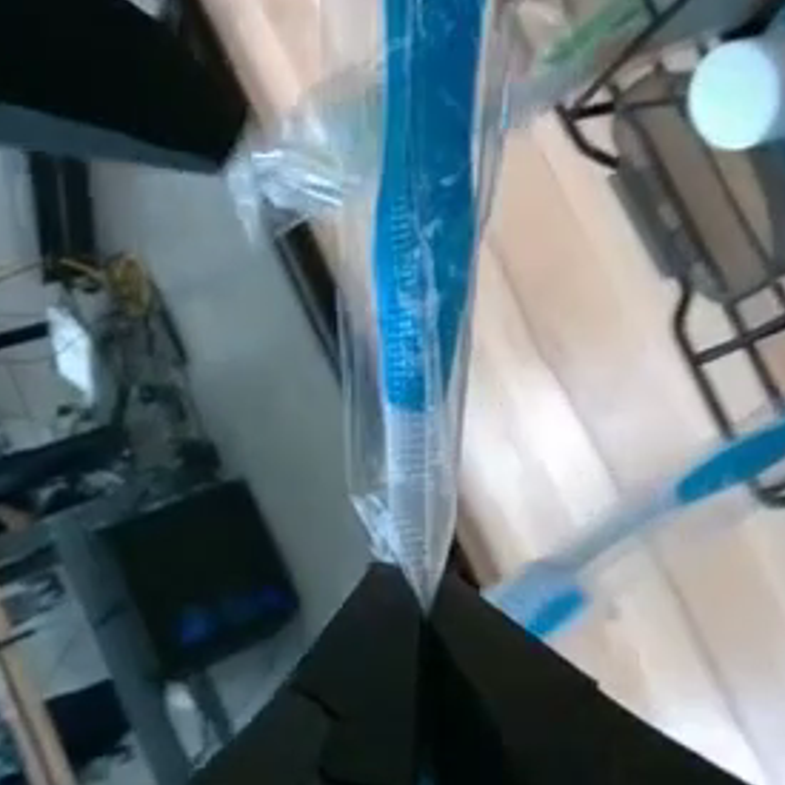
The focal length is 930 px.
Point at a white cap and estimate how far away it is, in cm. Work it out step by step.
Pixel: (760, 89)
Opposite edges: (748, 38), (773, 137)
Apparent size = √((773 - 748)² + (137 - 38)²) = 102 px
Actual size ≈ 2.3 cm
Distance = focal length × actual size / apparent size = 930 × 2.3 / 102 = 21.0 cm
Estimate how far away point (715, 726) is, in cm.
40.9
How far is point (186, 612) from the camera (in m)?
2.49
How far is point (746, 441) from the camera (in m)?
0.22
